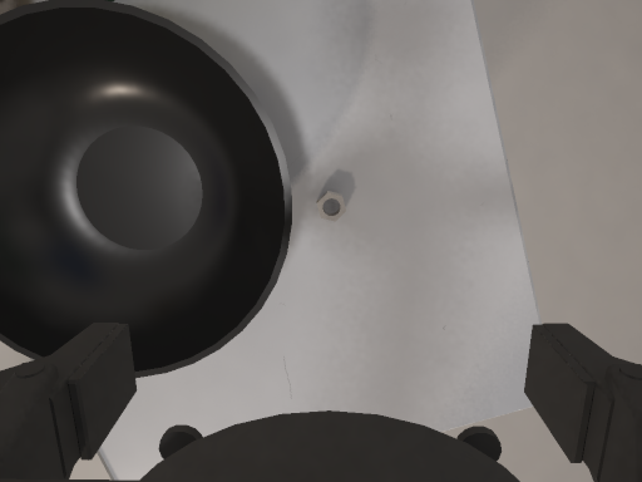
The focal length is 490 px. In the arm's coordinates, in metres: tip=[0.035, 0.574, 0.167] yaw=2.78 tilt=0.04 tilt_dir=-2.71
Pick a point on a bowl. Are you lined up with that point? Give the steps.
Bowl: at (132, 185)
Going straight down, the gripper lands at: (320, 225)
Gap right in the image ≈ -0.090 m
Gap up in the image ≈ 0.021 m
Image right, in the arm's axes = (cos(yaw), sin(yaw)) = (cos(2.78), sin(2.78)) = (-0.935, 0.354)
Image up, in the arm's axes = (-sin(yaw), cos(yaw)) = (-0.354, -0.935)
Move = gap right × image right + gap up × image up = -0.090 × (-0.935, 0.354) + 0.021 × (-0.354, -0.935) = (0.077, -0.051) m
Target = tip + move = (0.035, 0.574) + (0.077, -0.051) = (0.112, 0.523) m
Length of the move = √(0.077² + (-0.051)²) = 0.092 m
Lined up (within 0.02 m)? 0.092 ≥ 0.02, so no
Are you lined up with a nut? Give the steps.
Nut: at (337, 212)
Going straight down, the gripper lands at: (320, 225)
Gap right in the image ≈ 0.009 m
Gap up in the image ≈ 0.008 m
Image right, in the arm's axes = (cos(yaw), sin(yaw)) = (cos(2.78), sin(2.78)) = (-0.935, 0.354)
Image up, in the arm's axes = (-sin(yaw), cos(yaw)) = (-0.354, -0.935)
Move = gap right × image right + gap up × image up = 0.009 × (-0.935, 0.354) + 0.008 × (-0.354, -0.935) = (-0.011, -0.004) m
Target = tip + move = (0.035, 0.574) + (-0.011, -0.004) = (0.024, 0.570) m
Length of the move = √((-0.011)² + (-0.004)²) = 0.012 m
Lined up (within 0.02 m)? 0.012 < 0.02, so yes
